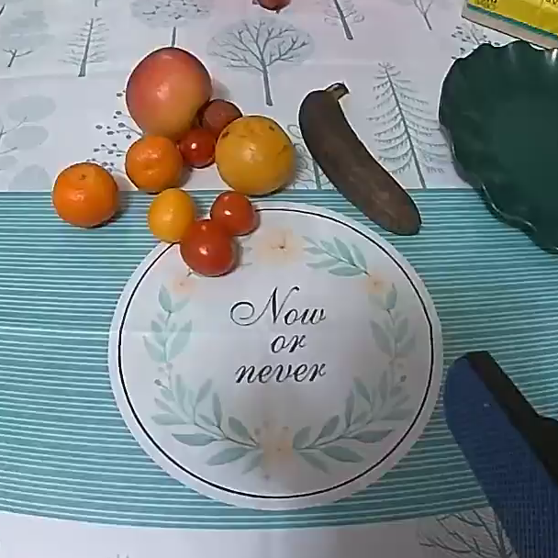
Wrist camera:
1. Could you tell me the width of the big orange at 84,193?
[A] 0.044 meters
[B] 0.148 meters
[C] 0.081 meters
A
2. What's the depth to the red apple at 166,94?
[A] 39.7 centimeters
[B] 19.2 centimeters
A
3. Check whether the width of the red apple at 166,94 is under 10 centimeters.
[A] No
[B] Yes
B
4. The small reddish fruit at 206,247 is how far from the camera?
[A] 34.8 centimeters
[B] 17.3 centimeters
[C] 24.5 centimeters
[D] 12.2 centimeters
A
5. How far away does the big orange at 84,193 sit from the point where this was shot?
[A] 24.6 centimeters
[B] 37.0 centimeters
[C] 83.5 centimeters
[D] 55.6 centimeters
B
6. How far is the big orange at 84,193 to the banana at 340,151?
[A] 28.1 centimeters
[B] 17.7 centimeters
B
